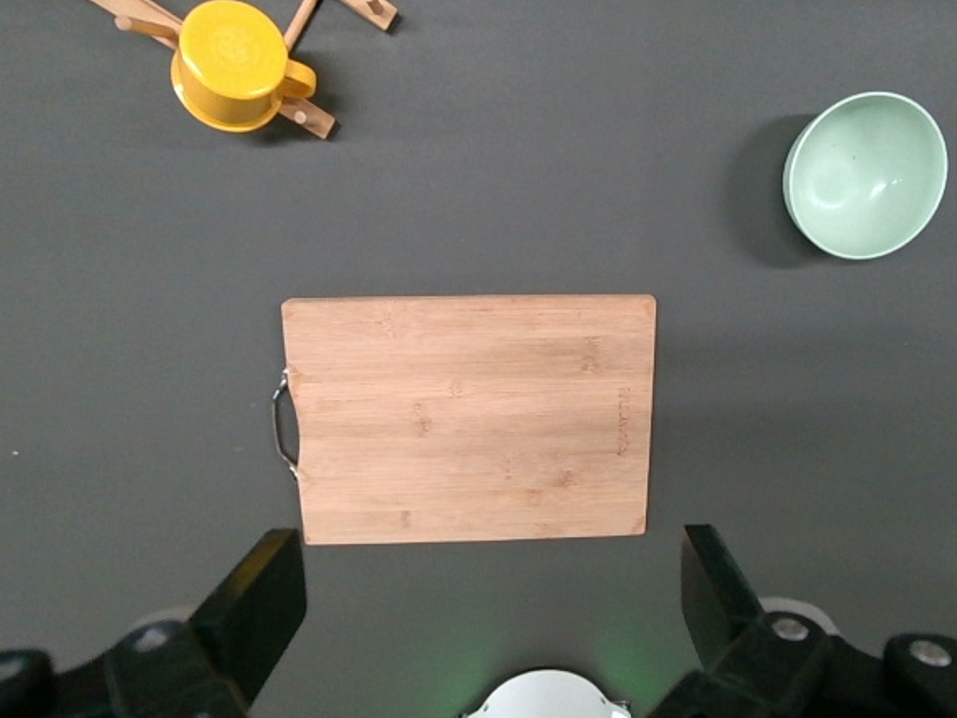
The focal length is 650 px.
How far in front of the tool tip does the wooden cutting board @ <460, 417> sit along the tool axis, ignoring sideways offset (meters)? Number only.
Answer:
0.434
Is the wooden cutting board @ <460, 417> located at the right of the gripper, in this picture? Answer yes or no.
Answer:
no
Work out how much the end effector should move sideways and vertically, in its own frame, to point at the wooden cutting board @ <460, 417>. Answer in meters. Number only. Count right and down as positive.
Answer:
[-0.060, 0.063]
